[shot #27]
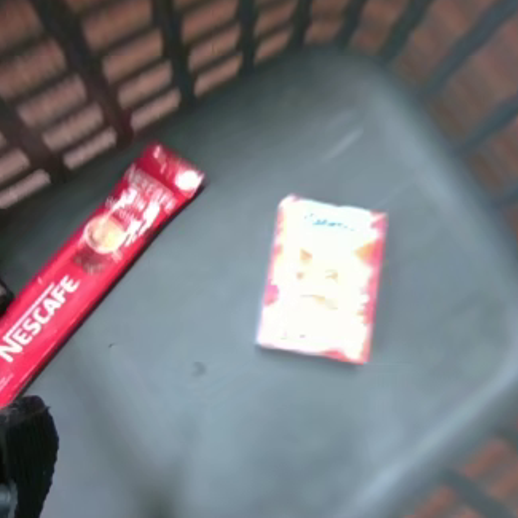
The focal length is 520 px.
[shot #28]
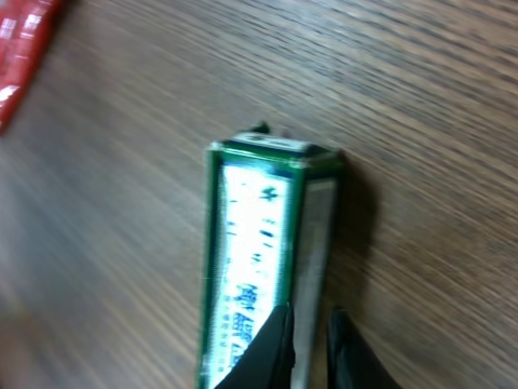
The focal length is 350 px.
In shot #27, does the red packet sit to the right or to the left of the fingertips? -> left
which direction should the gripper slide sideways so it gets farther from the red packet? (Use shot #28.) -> right
